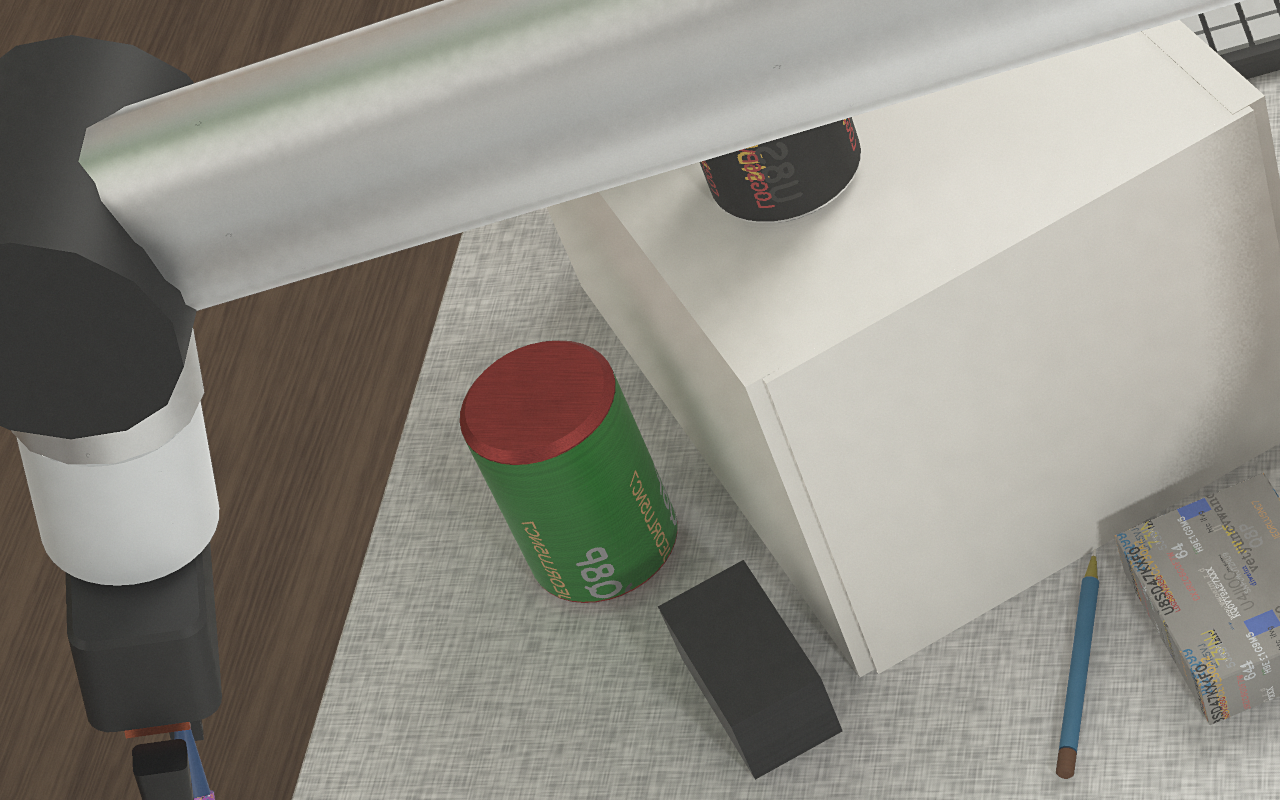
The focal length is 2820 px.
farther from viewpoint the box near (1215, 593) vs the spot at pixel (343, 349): spot at pixel (343, 349)
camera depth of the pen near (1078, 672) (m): 1.21
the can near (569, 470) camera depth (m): 1.26
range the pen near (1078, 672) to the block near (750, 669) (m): 0.14
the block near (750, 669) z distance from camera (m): 1.22
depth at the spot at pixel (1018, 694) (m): 1.22
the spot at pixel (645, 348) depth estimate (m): 1.36
